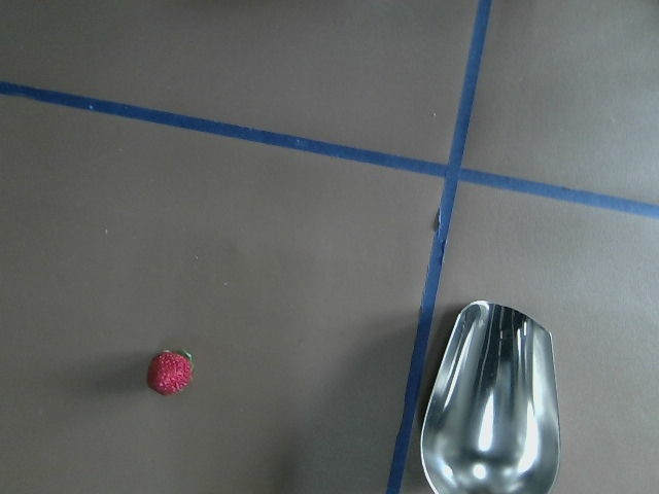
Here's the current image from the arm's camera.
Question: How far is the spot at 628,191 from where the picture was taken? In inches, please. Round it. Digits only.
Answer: 14

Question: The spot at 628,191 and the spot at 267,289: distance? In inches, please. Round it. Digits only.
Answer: 11

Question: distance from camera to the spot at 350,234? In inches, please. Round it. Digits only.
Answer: 14

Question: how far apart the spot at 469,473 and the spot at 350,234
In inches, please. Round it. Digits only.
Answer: 8

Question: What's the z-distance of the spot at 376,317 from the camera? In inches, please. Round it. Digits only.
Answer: 14

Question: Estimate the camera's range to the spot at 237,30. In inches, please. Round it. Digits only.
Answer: 15

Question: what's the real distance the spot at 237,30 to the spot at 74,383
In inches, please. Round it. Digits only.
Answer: 12

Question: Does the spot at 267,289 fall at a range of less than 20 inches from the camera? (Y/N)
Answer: Y.

